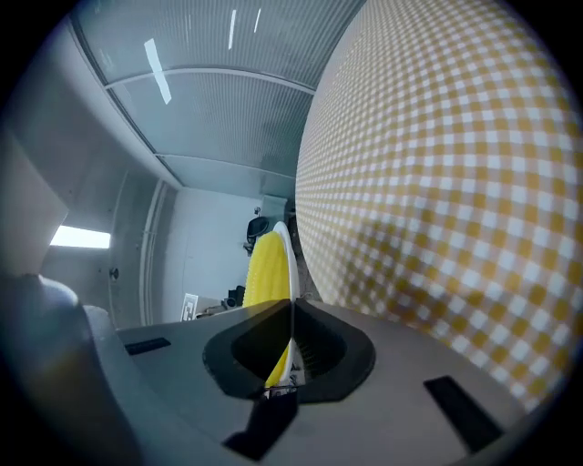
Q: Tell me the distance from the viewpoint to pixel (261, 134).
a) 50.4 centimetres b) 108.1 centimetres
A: b
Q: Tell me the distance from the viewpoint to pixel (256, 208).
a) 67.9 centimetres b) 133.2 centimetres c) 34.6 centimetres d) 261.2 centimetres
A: d
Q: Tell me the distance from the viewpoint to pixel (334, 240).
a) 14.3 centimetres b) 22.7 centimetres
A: b
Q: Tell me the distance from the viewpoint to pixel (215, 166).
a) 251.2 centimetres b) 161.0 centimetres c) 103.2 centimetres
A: b
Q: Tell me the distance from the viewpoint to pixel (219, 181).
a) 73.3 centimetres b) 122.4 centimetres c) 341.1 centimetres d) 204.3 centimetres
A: d
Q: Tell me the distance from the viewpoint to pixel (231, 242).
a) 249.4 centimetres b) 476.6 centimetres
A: a
